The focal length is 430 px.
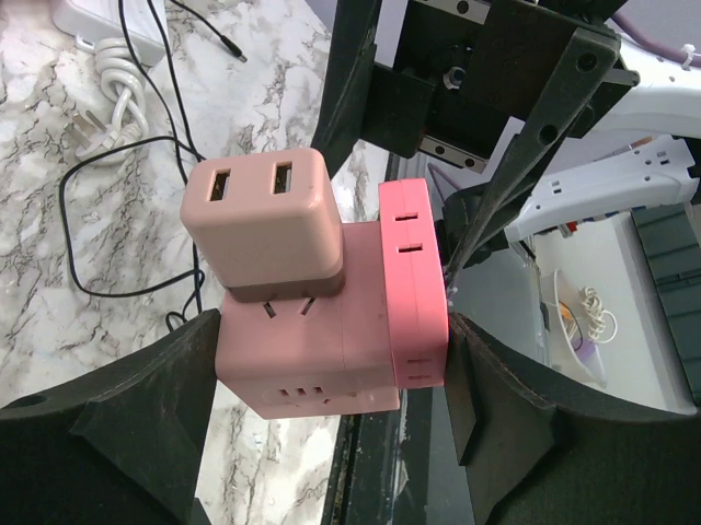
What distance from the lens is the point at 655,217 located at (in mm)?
2506

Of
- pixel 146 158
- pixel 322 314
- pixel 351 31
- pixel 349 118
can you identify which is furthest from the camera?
pixel 146 158

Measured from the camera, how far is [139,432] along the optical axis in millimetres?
87

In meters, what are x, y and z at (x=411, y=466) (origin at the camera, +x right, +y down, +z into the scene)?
(0.064, 0.222, 0.476)

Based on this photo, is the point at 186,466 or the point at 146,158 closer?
the point at 186,466

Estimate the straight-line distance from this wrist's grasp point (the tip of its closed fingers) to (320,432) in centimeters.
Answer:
28.2

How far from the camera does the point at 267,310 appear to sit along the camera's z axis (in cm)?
14.0

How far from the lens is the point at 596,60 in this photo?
0.183 meters

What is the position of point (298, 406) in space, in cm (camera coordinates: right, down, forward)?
(-2.0, 5.0, 15.6)

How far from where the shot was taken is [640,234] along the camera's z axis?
2.528m

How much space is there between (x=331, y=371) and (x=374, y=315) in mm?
21

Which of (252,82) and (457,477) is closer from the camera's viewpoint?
(252,82)

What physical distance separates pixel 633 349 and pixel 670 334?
0.649ft

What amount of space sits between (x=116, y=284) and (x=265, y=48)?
0.359 metres

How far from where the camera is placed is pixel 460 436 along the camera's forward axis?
12.5cm

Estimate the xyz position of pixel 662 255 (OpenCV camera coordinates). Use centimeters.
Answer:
(173.1, -7.0, 238.7)

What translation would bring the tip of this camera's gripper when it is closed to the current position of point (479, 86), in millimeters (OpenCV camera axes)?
(72, -113, 73)

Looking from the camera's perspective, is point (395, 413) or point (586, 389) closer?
point (586, 389)

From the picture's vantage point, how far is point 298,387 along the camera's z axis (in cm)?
14.1

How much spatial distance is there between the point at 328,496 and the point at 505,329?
1.784 ft

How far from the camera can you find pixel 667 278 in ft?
7.585

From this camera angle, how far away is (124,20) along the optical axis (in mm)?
330

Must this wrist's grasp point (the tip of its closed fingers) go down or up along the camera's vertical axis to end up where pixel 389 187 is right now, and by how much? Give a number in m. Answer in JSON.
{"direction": "up", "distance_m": 0.046}

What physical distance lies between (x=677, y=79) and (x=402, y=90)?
0.238 m

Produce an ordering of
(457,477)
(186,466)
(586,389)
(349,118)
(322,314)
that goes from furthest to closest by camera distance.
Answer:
(457,477) → (349,118) → (322,314) → (186,466) → (586,389)

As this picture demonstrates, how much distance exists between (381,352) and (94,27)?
349mm

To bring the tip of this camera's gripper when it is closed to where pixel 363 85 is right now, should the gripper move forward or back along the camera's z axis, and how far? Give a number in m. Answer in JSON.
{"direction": "forward", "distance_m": 0.086}
